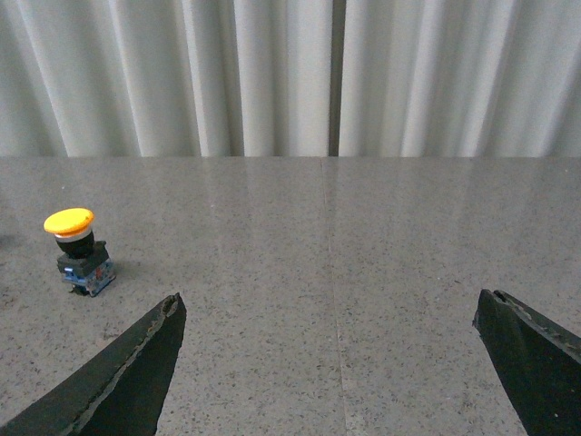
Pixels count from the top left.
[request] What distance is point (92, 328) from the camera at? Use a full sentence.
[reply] From the viewpoint of this photo, point (92, 328) is 12.1 inches away.
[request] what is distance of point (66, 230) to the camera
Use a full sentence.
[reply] Seen from the camera, point (66, 230) lies at a depth of 11.9 inches.
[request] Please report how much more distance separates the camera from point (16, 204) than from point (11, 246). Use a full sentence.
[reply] Point (16, 204) is farther from the camera than point (11, 246) by 3.6 inches.
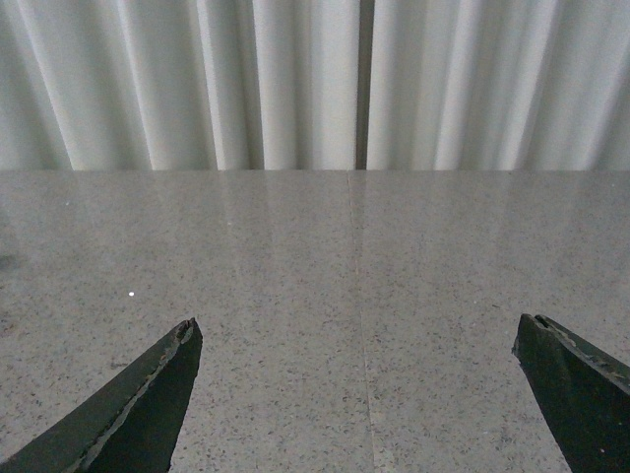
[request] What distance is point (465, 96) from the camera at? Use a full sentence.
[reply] From the viewpoint of this photo, point (465, 96) is 24.5 inches away.
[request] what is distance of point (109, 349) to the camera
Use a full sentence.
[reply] Seen from the camera, point (109, 349) lies at a depth of 12.3 inches.
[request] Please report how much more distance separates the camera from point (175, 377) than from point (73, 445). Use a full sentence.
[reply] Point (175, 377) is farther from the camera than point (73, 445) by 1.0 inches.
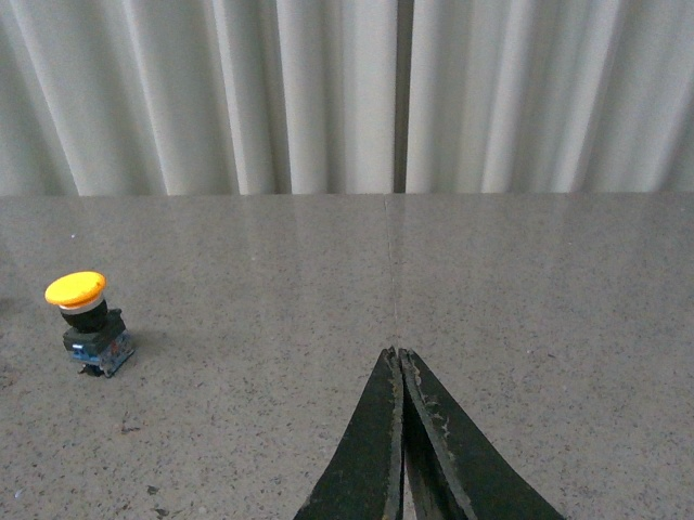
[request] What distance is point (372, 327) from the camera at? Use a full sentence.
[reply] From the viewpoint of this photo, point (372, 327) is 15.1 inches away.
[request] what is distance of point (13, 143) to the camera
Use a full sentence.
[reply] Seen from the camera, point (13, 143) lies at a depth of 26.4 inches.
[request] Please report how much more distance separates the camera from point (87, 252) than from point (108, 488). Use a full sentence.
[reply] Point (87, 252) is farther from the camera than point (108, 488) by 10.0 inches.
